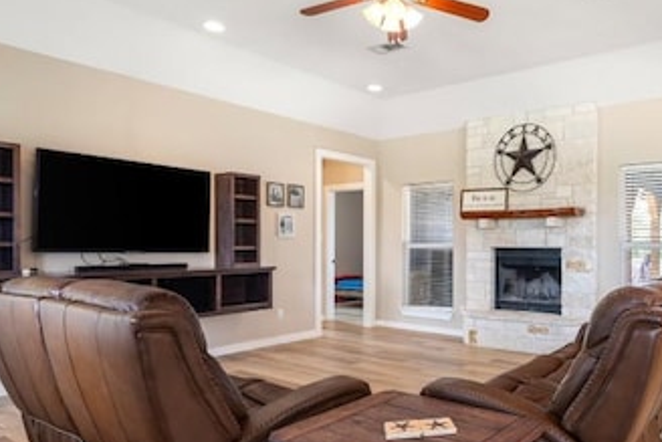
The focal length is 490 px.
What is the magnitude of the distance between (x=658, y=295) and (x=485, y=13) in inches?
92.8

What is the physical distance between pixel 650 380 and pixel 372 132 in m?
6.08

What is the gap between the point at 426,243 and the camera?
6.80 m

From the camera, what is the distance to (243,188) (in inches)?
229

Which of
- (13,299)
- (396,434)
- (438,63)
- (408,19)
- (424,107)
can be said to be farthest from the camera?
(424,107)

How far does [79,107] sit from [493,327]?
4524 millimetres

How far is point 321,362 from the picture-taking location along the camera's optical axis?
5.08 metres

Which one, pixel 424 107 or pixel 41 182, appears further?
pixel 424 107

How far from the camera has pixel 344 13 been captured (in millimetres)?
4556

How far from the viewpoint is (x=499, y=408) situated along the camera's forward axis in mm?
1599

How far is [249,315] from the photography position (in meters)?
5.90

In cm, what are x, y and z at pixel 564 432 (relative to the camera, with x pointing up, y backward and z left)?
(-73, -152, -80)

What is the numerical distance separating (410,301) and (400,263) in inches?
22.2

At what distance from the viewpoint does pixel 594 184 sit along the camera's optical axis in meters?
4.92

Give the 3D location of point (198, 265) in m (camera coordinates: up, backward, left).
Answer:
(-0.48, -5.54, 1.25)

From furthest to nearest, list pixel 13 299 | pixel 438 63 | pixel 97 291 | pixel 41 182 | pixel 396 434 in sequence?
pixel 438 63 → pixel 41 182 → pixel 13 299 → pixel 97 291 → pixel 396 434

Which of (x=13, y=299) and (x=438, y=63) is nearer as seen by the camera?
(x=13, y=299)

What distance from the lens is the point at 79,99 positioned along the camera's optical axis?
4952mm

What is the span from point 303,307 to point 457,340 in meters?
1.96

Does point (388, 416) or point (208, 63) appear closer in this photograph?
point (388, 416)

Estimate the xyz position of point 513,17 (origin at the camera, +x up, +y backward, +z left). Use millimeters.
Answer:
(1801, -4248, -1642)

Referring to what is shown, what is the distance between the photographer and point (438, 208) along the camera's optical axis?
670 cm

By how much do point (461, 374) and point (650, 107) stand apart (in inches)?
132
